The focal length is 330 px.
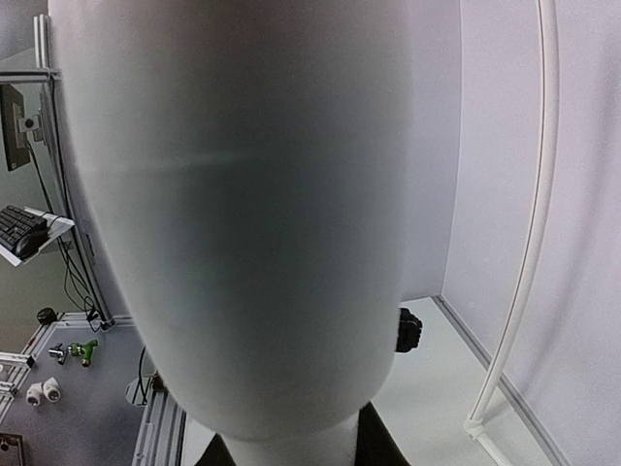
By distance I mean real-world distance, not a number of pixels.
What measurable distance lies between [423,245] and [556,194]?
0.476m

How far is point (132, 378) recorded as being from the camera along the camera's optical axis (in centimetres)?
69.9

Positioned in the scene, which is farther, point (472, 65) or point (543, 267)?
point (472, 65)

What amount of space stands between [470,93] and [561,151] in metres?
0.346

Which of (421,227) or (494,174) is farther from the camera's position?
(421,227)

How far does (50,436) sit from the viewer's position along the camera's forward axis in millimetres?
500

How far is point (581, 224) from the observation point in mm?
445

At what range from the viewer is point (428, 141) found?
0.825m

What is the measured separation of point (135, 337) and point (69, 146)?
0.552m

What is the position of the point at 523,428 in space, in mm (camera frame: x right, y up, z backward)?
(459, -406, -511)

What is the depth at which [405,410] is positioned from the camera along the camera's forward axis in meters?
0.617

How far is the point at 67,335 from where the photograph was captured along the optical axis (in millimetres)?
819

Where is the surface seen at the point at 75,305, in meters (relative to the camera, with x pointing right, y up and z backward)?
(-0.844, -0.264, -1.022)

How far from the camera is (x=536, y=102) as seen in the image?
20.33 inches

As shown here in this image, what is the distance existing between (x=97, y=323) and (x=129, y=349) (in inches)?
7.12

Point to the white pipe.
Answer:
[243, 194]

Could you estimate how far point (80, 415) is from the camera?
0.572 metres

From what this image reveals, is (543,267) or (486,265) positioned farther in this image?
(486,265)
